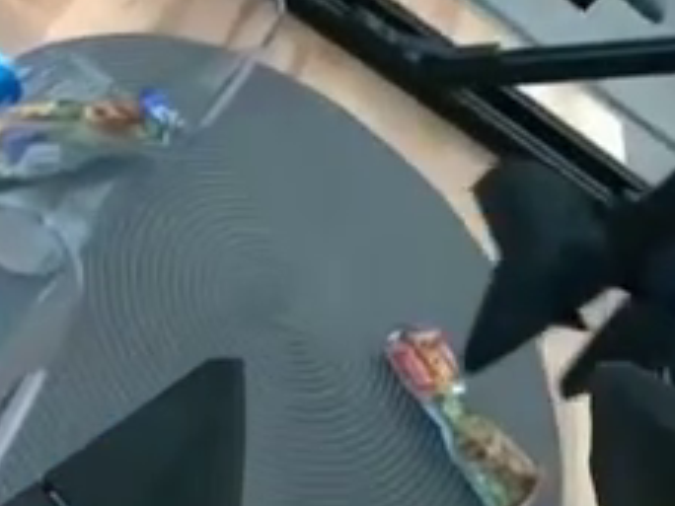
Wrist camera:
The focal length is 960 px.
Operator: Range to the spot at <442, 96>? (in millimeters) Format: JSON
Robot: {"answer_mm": 698}
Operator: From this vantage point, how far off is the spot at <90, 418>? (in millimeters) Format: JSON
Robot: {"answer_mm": 398}
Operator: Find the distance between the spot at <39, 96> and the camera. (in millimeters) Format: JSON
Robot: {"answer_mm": 471}
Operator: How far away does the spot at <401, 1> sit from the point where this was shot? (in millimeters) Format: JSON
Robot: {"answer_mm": 736}
